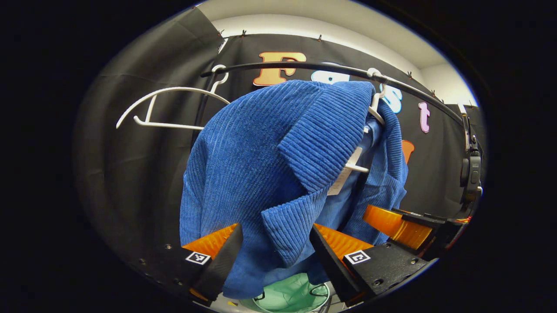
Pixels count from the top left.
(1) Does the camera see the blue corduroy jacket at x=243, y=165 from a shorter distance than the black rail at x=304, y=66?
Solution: yes
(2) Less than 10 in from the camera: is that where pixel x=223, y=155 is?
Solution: yes
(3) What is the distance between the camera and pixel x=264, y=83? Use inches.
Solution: 25.9 in
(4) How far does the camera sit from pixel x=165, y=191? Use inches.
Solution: 21.3 in
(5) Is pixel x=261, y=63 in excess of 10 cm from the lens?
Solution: yes
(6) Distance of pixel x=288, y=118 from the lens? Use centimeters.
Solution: 10.7 cm
